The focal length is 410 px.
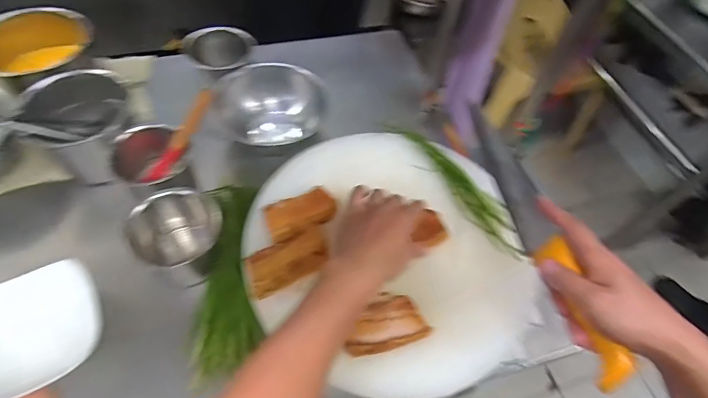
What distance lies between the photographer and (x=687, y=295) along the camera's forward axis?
150.0 centimetres

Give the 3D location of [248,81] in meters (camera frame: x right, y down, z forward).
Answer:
(-0.180, -0.202, 0.699)

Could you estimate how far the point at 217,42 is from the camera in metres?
0.753

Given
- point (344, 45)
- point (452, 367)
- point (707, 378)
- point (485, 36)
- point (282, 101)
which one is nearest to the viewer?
point (707, 378)

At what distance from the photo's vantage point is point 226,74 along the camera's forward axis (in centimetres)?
68.0

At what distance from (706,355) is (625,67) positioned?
174.0 cm

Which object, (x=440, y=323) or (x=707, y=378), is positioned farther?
(x=440, y=323)

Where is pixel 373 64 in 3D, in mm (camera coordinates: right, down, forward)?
(48, -327, 990)

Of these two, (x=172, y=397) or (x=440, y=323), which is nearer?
(x=440, y=323)

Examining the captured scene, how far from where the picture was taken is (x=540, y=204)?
413 mm

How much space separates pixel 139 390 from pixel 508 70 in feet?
5.429

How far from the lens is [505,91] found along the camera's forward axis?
175.4cm

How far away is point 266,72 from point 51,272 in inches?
16.89

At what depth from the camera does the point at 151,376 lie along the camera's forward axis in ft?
2.014

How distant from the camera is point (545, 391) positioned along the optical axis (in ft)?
4.274

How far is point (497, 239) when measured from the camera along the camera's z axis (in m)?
0.530

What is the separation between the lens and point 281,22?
1099 millimetres

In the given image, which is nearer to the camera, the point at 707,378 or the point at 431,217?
the point at 707,378

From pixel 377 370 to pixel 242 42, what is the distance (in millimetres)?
620

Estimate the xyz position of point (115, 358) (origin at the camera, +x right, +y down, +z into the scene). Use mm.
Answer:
(-345, 231, 593)

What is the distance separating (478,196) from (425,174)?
0.077 m

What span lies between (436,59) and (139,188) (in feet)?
1.787

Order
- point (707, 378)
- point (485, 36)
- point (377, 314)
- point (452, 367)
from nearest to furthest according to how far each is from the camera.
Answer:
point (707, 378) → point (377, 314) → point (452, 367) → point (485, 36)
